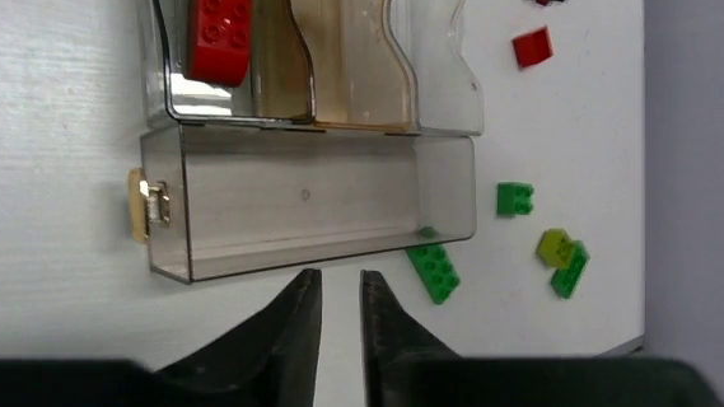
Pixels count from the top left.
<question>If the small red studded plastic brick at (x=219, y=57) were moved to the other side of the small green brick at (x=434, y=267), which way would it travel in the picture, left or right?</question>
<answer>Right</answer>
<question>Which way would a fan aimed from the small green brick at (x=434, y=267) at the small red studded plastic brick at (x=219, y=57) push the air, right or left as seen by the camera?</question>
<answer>Left</answer>
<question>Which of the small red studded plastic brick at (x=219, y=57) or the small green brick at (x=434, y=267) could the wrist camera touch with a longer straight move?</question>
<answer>The small green brick</answer>
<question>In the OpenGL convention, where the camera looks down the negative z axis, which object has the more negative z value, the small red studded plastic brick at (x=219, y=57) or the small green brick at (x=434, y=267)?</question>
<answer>The small green brick</answer>
